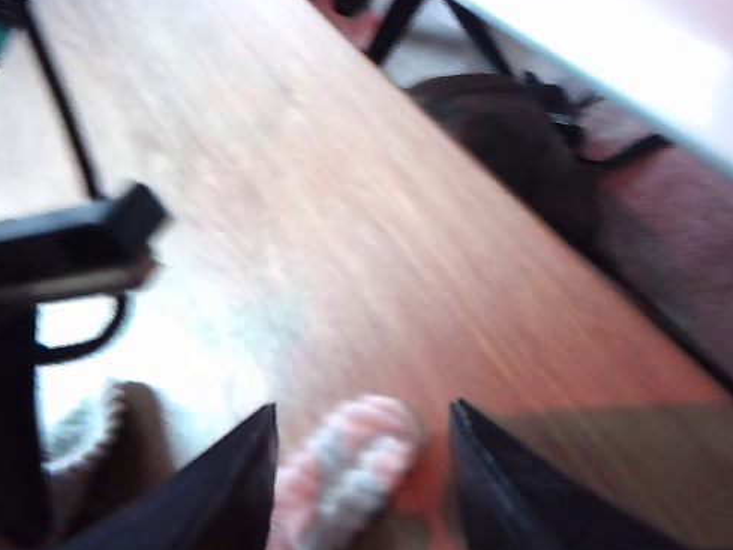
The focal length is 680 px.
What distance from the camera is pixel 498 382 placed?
5.64 inches

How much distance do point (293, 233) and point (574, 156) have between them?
0.87 metres

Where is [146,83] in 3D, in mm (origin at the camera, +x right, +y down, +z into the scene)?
(-100, -87, 304)

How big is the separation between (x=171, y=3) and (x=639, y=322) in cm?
26.7

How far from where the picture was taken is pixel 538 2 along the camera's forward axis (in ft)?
0.56

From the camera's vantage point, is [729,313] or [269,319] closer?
[269,319]

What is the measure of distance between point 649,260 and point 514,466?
0.85m

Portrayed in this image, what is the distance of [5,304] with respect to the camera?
0.14 metres

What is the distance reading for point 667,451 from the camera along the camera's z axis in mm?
119

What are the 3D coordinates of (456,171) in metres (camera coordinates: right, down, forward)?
(0.022, -0.026, 0.169)

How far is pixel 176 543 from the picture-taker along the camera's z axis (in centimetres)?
8.2

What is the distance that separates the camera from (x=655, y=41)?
0.15 metres

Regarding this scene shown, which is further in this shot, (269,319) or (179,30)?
(179,30)

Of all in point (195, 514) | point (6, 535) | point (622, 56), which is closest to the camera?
point (195, 514)

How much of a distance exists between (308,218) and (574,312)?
0.09m

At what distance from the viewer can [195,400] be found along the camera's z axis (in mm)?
209

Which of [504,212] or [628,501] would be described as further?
[504,212]

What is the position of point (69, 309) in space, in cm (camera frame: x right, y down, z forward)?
(-12.6, 1.5, 28.4)

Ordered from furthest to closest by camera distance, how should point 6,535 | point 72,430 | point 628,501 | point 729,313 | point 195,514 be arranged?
point 729,313 → point 72,430 → point 6,535 → point 628,501 → point 195,514

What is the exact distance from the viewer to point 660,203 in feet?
2.96

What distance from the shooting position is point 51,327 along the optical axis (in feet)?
0.95

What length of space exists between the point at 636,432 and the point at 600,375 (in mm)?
12

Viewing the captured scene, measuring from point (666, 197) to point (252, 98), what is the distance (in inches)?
31.00
